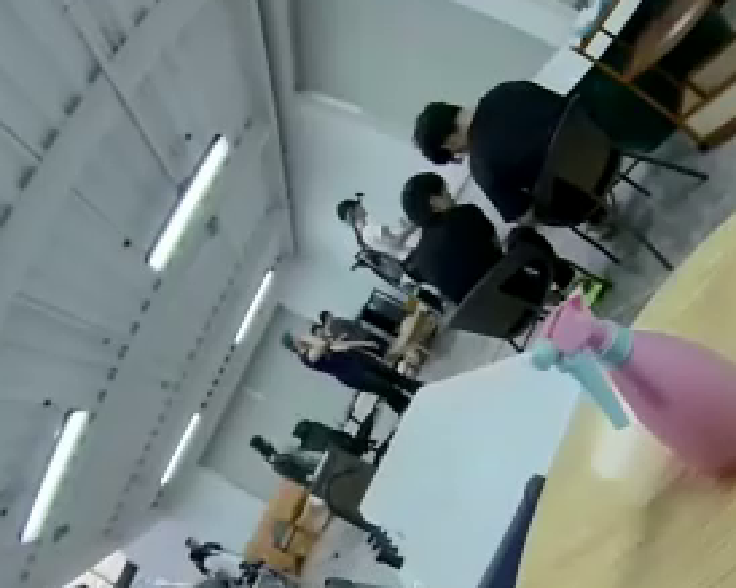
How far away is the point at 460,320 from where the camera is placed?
68.18 inches

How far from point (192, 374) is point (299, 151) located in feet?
8.813

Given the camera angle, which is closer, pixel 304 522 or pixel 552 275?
pixel 552 275

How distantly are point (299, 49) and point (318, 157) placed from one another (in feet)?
4.114

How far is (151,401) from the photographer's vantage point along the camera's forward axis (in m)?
3.497

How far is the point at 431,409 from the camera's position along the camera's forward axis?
166.9 cm

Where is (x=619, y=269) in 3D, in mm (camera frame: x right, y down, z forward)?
(1138, -143, 1820)

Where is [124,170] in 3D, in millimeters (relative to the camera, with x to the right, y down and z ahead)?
(-1517, -875, 2352)

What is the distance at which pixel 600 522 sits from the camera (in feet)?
1.138

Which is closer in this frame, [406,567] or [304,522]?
[406,567]

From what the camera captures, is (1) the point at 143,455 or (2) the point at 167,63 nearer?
(2) the point at 167,63

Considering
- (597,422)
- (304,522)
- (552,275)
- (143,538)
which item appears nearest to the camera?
(597,422)

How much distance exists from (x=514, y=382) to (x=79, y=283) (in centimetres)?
256.7

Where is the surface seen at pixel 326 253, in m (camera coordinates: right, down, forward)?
(-0.436, -0.439, 4.447)

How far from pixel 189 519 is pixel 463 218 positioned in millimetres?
3755

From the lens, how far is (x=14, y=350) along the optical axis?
1796 mm

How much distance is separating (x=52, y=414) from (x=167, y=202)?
1.893 m

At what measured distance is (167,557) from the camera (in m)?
3.242

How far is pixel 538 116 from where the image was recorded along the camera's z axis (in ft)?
4.748

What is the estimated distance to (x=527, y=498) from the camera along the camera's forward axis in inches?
28.53

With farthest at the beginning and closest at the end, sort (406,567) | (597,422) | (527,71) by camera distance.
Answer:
(527,71) → (406,567) → (597,422)

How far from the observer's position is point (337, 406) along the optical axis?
13.321 ft

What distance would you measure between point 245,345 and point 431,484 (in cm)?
310.7
